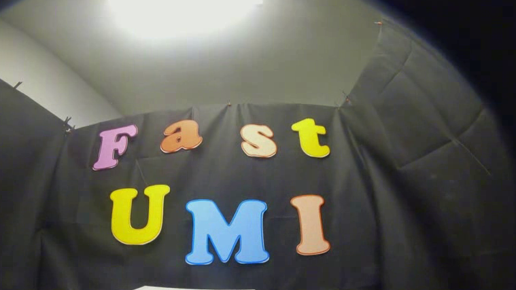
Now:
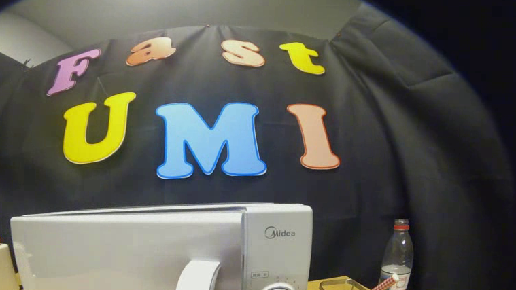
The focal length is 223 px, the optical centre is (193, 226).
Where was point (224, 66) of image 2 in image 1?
[241, 156]
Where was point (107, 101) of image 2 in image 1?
[146, 190]
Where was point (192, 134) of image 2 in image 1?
[214, 230]
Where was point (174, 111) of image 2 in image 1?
[200, 206]
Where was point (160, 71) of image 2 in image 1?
[189, 161]
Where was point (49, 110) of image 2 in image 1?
[96, 185]
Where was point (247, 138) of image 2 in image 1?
[256, 233]
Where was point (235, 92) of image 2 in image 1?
[250, 185]
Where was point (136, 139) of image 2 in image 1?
[170, 226]
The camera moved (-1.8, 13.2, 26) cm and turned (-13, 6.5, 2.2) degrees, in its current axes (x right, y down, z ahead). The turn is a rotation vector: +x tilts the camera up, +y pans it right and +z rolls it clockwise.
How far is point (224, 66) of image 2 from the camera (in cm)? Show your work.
Same point in image 1: (241, 156)
Lens distortion: too large to triangulate
Estimated depth: about 63.7 cm
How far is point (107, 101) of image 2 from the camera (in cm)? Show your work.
Same point in image 1: (146, 190)
Lens distortion: too large to triangulate
Estimated depth: about 67.2 cm
